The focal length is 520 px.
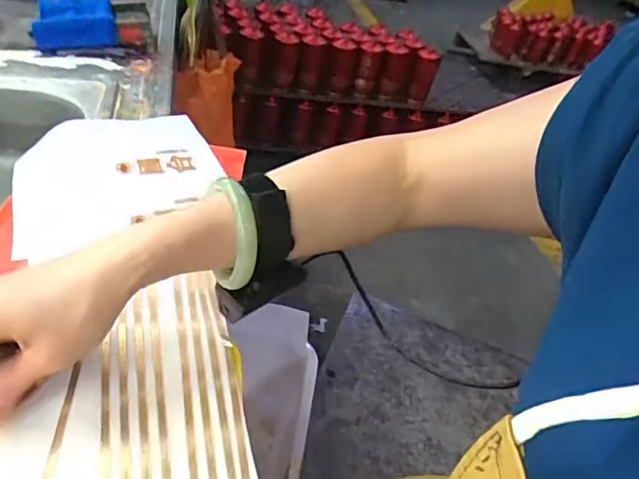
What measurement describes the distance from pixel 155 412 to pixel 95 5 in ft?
2.317

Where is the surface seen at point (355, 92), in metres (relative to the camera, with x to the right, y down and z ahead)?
(0.119, -0.503, 1.829)

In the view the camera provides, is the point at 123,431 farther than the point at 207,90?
No

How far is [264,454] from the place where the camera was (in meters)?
0.976

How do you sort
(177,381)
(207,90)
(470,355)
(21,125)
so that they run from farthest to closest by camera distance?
(470,355) → (207,90) → (21,125) → (177,381)

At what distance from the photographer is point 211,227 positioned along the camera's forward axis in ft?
1.058

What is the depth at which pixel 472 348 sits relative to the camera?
129.6 cm

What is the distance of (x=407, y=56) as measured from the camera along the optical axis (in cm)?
204.0

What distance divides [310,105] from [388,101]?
33.5 centimetres

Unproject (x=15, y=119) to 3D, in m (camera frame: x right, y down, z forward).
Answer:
(-0.423, -0.168, 0.691)

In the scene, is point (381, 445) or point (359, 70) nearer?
point (381, 445)

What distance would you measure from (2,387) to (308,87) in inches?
63.59

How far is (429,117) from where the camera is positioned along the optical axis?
77.57 inches

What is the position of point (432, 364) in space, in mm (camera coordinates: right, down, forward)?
(263, 295, 1257)

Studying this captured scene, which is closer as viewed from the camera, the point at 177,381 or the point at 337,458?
the point at 177,381

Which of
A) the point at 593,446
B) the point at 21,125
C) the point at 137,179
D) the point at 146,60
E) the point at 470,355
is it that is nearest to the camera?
the point at 593,446

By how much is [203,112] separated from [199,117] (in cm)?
2.0

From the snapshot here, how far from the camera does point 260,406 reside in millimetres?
1019

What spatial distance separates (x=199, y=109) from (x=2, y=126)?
39.8 cm

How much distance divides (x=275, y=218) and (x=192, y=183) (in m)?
0.232

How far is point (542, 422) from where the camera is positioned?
0.603 ft

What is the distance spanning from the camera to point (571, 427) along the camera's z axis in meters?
0.179

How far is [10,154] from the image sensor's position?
71.8 cm
